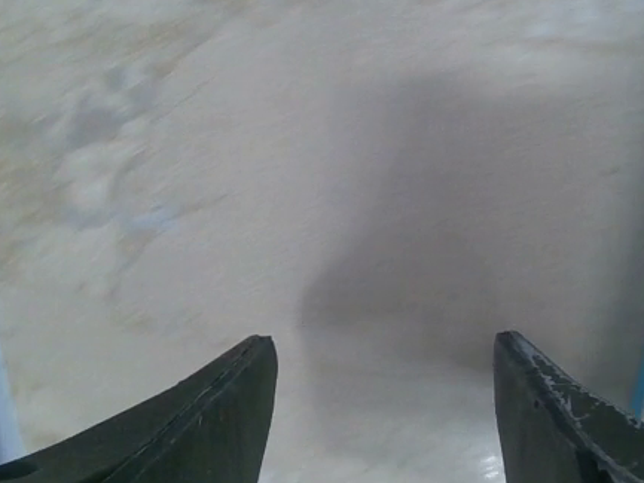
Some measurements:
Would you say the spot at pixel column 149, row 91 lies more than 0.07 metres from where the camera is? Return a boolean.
True
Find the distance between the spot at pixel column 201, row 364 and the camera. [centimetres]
About 18.5 centimetres.
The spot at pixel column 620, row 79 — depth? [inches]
5.0 inches or so.
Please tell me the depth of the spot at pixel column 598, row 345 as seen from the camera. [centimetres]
About 13.9 centimetres from the camera.
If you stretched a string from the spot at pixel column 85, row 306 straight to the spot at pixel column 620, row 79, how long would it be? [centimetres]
Straight line: 15.8 centimetres.
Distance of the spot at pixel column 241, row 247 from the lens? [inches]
Roughly 6.8 inches.
